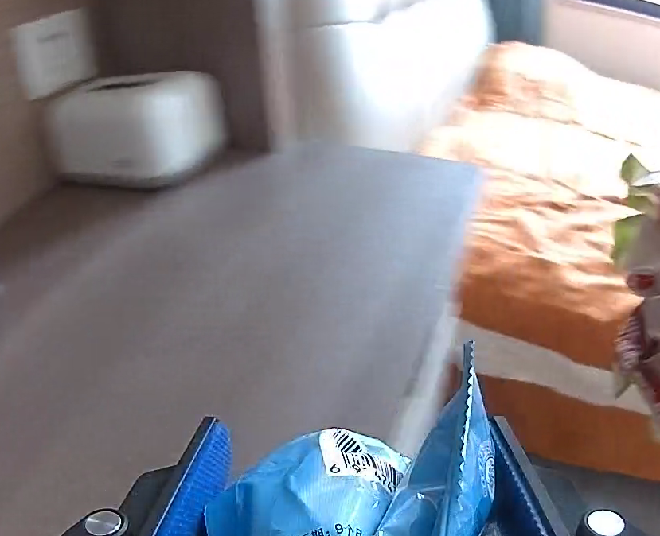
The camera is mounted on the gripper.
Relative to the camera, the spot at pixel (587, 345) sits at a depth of 65.9 centimeters.
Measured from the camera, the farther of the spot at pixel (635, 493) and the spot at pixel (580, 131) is the spot at pixel (580, 131).
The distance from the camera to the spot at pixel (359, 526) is 7.7 centimeters.
